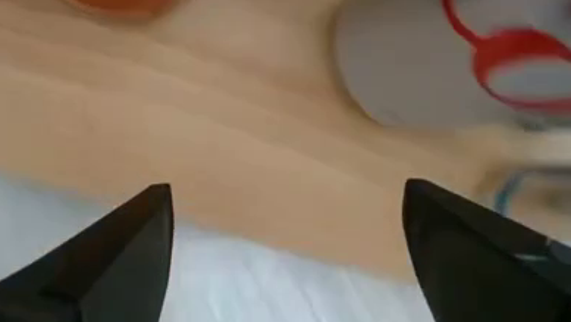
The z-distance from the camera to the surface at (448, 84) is 15.0 cm.
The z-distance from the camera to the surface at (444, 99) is 15.7 cm.
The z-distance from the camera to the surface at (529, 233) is 8.2 cm.
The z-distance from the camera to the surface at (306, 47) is 19.5 cm.
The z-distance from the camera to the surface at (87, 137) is 16.5 cm.
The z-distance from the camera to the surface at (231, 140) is 18.4 cm.
